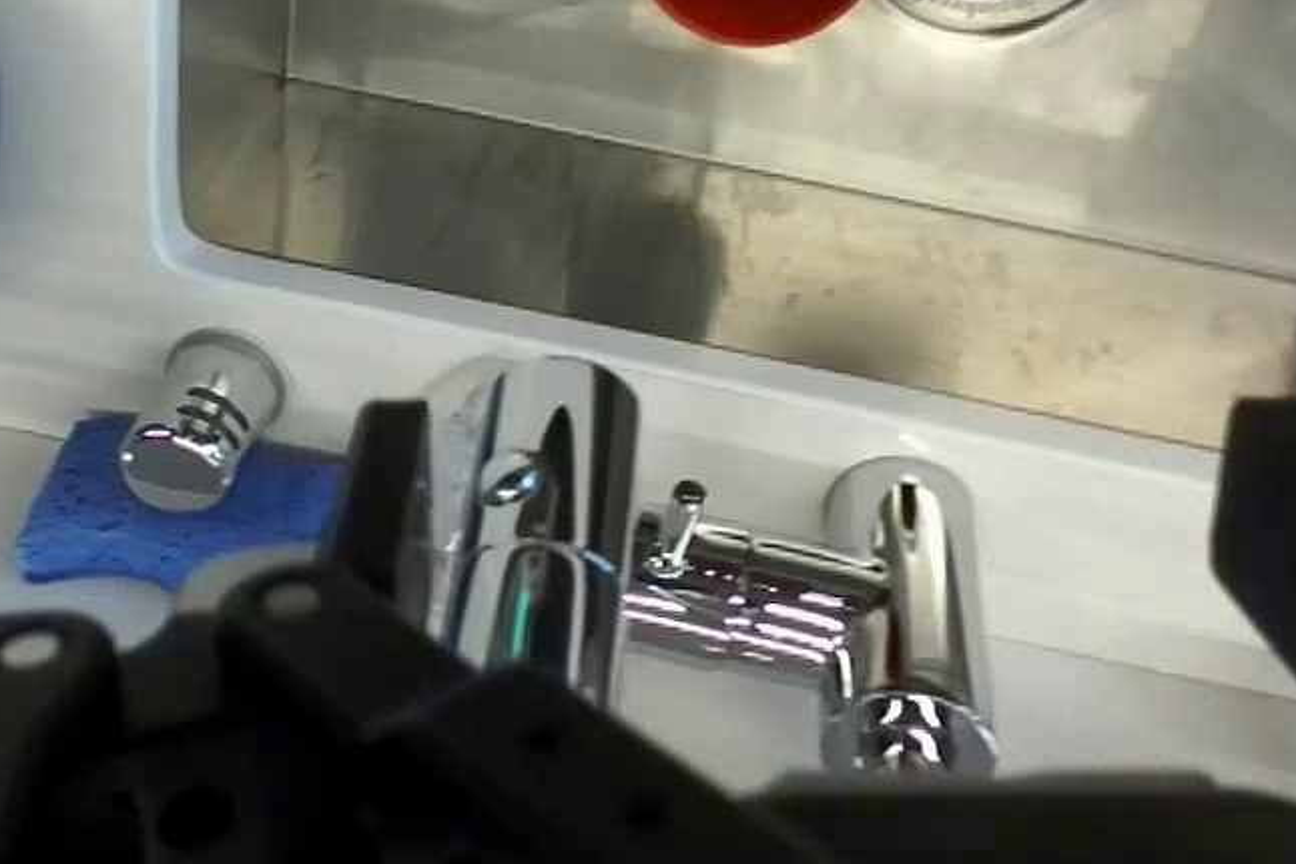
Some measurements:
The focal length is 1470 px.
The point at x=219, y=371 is 2.2cm above the countertop.
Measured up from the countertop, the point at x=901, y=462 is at 0.0cm.
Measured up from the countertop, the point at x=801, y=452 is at 0.0cm.
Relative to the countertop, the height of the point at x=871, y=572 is 6.0cm.
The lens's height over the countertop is 42.5cm.
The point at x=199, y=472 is 6.0cm above the countertop.
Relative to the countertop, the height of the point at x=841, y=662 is 9.5cm.
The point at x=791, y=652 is 8.8cm above the countertop.
